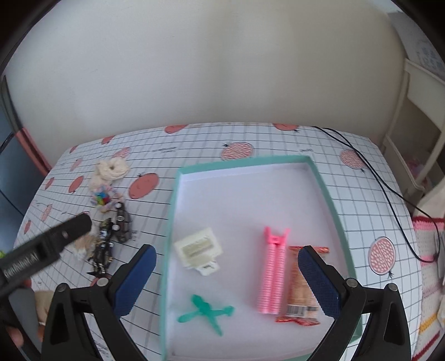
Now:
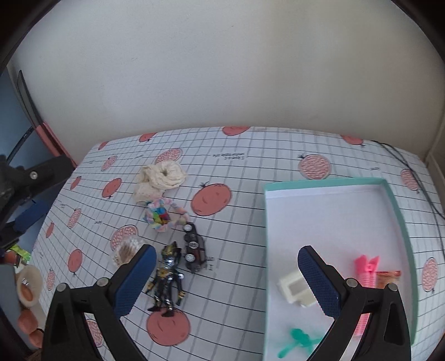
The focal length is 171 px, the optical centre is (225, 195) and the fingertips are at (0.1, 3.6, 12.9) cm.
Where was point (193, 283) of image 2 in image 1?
[122, 252]
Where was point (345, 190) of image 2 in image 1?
[261, 170]
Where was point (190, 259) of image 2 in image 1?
[116, 228]
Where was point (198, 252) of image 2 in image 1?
[123, 224]
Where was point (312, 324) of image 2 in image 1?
[214, 293]
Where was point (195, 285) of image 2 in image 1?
[122, 253]
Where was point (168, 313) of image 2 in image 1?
[101, 276]
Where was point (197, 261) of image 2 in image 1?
[121, 230]
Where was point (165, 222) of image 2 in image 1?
[105, 204]
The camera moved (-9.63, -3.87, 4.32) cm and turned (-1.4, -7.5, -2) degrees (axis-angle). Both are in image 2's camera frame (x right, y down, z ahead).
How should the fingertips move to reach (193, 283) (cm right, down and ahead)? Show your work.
Match in image 1: (122, 252)
Lens distortion: too large to triangulate
Estimated depth ≈ 20.8 cm
Right of the camera ≈ -4.2 cm
Down from the camera ≈ 12.0 cm
From the fingertips = (right, down, depth) - fingertips = (-4.2, 12.0, 20.8) - (0.1, 3.6, 12.9) = (-4.3, 8.4, 7.9) cm
Between the fingers? no
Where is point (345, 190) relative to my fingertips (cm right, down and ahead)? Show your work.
Match in image 1: (261, 170)
Lens distortion: too large to triangulate
Estimated depth ≈ 22.8 cm
Right of the camera ≈ 19.5 cm
Down from the camera ≈ -0.8 cm
From the fingertips = (right, down, depth) - fingertips = (19.5, -0.8, 22.8) - (0.1, 3.6, 12.9) = (19.4, -4.4, 9.9) cm
Between the fingers? no
